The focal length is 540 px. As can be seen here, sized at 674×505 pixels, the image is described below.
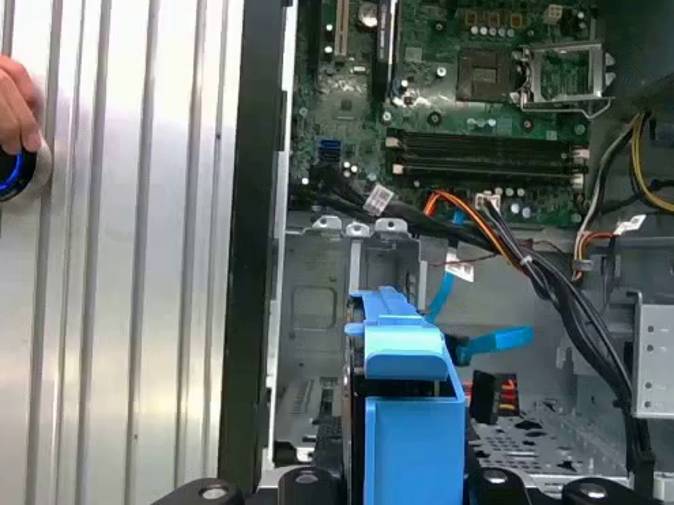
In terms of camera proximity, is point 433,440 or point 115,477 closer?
point 433,440

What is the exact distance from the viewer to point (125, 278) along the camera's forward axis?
0.455m

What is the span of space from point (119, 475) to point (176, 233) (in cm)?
20.6

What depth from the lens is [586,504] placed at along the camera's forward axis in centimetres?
10.6

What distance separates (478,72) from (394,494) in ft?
1.295

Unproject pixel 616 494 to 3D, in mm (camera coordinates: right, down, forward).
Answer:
(56, 49, 107)

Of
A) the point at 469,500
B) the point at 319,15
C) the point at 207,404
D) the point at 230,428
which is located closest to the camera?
the point at 469,500

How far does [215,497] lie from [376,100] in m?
0.370

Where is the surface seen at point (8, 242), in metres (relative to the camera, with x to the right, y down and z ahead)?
(-0.272, -0.008, 0.455)

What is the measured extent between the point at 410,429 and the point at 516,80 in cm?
40.0

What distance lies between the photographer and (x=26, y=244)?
1.492ft

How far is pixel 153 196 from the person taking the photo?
45.3cm

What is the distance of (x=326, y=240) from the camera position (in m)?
0.443

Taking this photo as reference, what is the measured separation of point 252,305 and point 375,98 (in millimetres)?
232

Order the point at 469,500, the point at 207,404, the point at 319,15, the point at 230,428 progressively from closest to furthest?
the point at 469,500, the point at 230,428, the point at 319,15, the point at 207,404

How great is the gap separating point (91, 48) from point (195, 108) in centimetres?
10.0

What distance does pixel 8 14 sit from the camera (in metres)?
0.452

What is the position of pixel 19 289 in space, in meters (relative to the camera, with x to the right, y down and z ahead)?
(-0.263, 0.030, 0.455)

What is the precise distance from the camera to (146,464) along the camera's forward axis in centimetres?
45.7

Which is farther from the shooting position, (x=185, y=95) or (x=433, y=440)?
(x=185, y=95)

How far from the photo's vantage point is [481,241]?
1.382ft

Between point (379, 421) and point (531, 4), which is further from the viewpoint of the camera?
point (531, 4)

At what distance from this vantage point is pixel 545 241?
0.449 metres
